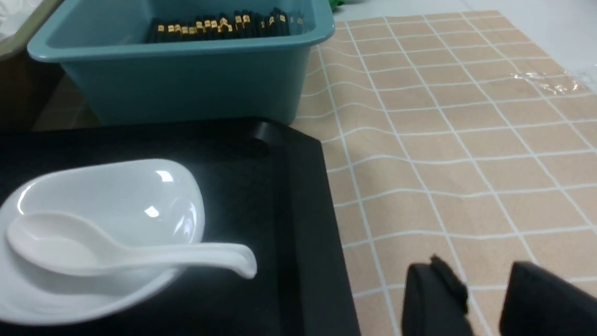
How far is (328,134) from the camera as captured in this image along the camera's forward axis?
0.400 m

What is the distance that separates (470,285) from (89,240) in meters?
0.227

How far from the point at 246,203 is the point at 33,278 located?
134 mm

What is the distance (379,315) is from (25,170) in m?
0.291

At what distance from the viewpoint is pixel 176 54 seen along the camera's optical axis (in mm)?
337

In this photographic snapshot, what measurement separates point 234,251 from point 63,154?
212 millimetres

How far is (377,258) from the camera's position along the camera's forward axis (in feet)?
0.932

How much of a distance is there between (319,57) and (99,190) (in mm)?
281

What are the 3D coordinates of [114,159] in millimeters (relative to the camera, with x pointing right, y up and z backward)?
(-146, 7, -378)

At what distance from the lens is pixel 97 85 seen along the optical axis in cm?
36.2

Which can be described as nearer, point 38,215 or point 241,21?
point 38,215

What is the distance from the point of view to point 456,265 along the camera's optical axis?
0.282 metres

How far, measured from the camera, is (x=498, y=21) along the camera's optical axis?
1.908ft

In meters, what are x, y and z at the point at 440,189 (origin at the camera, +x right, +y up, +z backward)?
(0.099, -0.015, -0.335)

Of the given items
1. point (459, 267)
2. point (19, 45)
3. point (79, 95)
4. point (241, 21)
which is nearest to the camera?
point (459, 267)

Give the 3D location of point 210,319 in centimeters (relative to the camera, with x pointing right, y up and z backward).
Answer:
(-4.7, -8.2, -25.7)

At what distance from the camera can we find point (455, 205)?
1.058 ft

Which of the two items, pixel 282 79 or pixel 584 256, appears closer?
pixel 584 256

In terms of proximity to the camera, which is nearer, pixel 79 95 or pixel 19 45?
pixel 19 45

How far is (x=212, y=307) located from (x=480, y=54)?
0.397m

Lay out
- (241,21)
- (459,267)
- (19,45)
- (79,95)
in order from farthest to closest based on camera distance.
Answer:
1. (241,21)
2. (79,95)
3. (19,45)
4. (459,267)

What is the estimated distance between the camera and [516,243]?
11.72 inches

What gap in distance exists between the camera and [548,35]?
1.784ft
